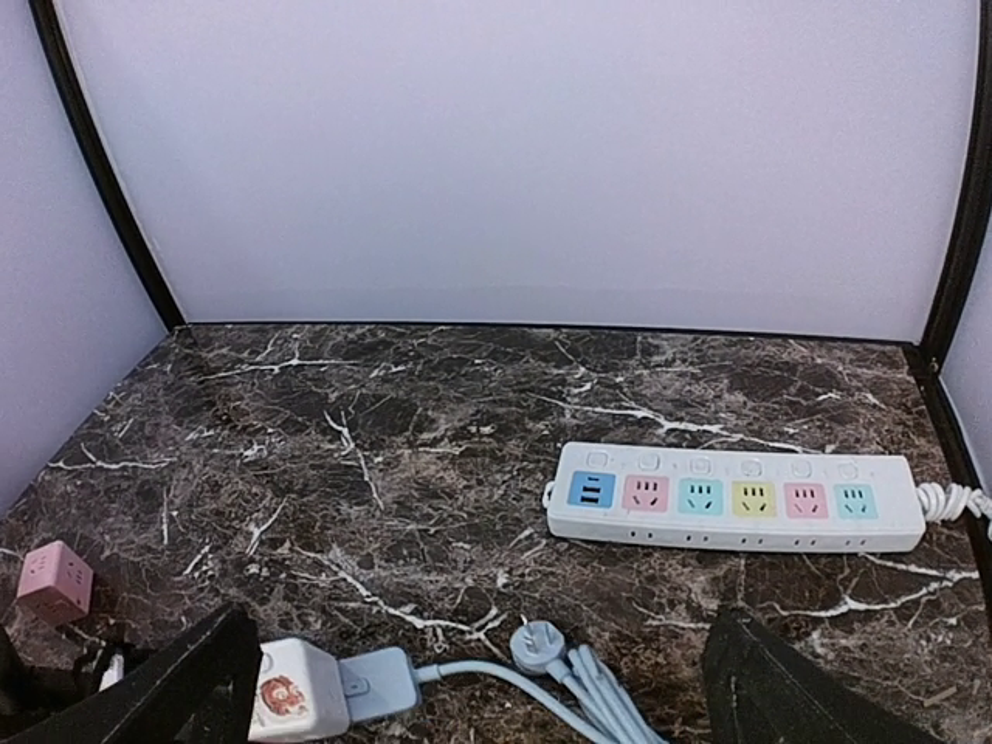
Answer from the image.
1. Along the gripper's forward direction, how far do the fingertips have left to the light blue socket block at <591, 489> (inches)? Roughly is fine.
10 inches from the fingertips.
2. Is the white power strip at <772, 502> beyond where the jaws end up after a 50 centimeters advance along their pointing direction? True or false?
False.
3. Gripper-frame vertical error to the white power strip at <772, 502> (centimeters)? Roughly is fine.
The up/down offset of the white power strip at <772, 502> from the tool axis, in the gripper frame, is 15 centimeters down.
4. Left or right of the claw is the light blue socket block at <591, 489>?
Pretty sure it's right.
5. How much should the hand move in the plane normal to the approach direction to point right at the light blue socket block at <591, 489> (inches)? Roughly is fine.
The gripper should go 3 inches to the right and 6 inches down.
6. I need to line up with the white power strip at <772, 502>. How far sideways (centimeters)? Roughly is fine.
Maybe 21 centimeters to the right.
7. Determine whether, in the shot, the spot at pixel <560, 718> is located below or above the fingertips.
The spot at pixel <560, 718> appears below the fingertips in the shot.
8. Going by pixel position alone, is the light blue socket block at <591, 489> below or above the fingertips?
The light blue socket block at <591, 489> appears above the fingertips in the shot.
